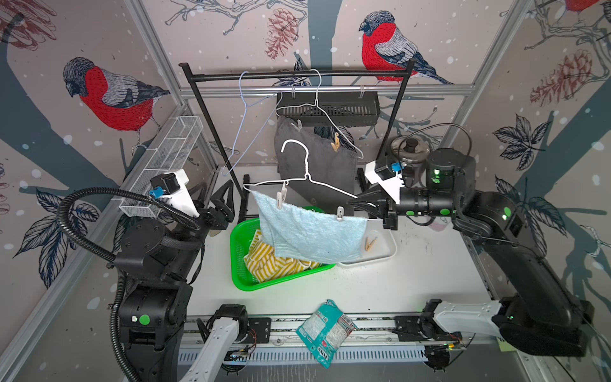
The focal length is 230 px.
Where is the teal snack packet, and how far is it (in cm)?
(328, 330), 71.7 cm
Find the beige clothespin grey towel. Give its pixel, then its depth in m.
(299, 127), 0.817 m
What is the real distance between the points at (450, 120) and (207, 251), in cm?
122.0
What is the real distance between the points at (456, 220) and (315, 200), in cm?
68.0
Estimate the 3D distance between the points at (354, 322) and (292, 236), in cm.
37.7
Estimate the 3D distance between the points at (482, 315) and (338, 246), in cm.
35.2
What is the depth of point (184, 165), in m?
0.808
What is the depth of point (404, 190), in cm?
45.5
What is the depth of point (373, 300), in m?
0.808
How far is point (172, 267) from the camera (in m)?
0.376
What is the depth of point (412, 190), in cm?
44.8
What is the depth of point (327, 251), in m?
0.688
